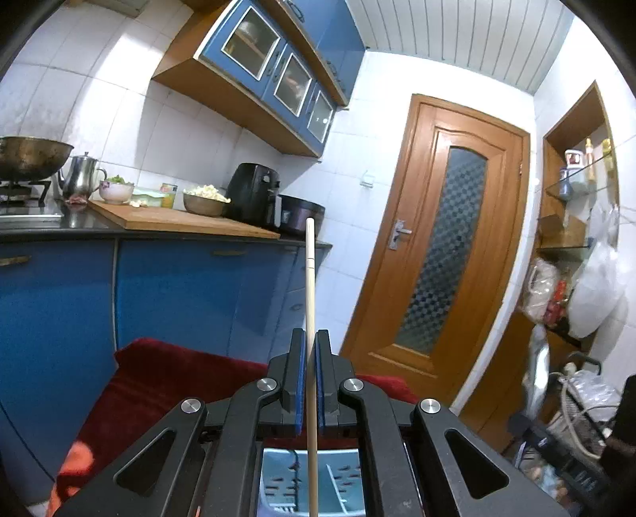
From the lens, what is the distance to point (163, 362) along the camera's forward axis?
0.339 metres

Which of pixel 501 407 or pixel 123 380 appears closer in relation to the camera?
pixel 123 380

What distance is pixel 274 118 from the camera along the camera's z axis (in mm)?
963

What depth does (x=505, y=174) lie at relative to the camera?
3.483 feet

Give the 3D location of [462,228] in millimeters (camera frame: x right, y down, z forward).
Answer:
(871, -256, 1221)

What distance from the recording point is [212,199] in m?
0.813

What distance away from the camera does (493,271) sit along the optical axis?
45.40 inches

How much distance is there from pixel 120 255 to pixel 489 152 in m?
1.780

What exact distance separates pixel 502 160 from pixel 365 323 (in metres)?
1.369

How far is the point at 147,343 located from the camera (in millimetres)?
367

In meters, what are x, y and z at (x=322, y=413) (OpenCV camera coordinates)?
(0.003, 0.045, 0.070)

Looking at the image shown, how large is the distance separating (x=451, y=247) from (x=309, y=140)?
102.2 cm

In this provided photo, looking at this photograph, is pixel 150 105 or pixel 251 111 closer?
pixel 150 105

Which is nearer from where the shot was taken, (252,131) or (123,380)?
(123,380)

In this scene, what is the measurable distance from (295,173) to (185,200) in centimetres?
92.3

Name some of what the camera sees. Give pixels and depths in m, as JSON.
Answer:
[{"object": "door", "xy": [441, 255], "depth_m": 1.282}]

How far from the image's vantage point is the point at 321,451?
165 mm

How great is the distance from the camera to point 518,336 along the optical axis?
2.830 ft
